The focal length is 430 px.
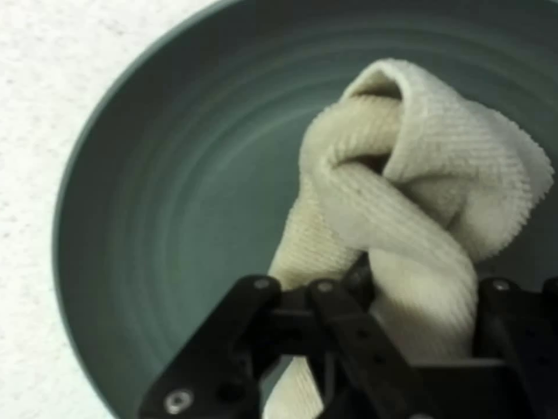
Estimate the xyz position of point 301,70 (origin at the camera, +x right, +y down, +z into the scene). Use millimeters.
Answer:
(9, -51, 157)

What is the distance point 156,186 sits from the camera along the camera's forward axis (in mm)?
182

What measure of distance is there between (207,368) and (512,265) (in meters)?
0.135

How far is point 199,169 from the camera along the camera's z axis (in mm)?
179

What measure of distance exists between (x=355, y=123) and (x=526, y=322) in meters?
0.069

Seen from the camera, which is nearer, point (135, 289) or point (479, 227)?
point (479, 227)

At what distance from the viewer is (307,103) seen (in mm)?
162

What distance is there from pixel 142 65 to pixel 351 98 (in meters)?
0.074

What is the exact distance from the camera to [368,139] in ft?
0.402

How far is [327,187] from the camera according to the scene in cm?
12.6

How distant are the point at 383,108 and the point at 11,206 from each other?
180 millimetres

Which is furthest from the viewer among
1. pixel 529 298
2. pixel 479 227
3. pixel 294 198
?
pixel 294 198

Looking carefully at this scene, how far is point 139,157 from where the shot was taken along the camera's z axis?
0.175 m

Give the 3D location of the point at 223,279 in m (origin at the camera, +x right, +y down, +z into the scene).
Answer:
(-0.025, 0.032, 0.195)

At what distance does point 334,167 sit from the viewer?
0.125m

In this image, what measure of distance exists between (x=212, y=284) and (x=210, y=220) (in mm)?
31

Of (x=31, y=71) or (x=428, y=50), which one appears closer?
(x=428, y=50)

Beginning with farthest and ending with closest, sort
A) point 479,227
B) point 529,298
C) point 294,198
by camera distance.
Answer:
point 294,198 → point 479,227 → point 529,298

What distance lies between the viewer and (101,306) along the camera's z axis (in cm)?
18.4

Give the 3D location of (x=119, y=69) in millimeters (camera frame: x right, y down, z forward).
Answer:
(-63, -55, 174)

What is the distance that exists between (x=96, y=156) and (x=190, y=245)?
0.052 metres

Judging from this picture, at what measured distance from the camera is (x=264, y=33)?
0.148 meters

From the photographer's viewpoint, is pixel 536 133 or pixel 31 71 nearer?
pixel 536 133
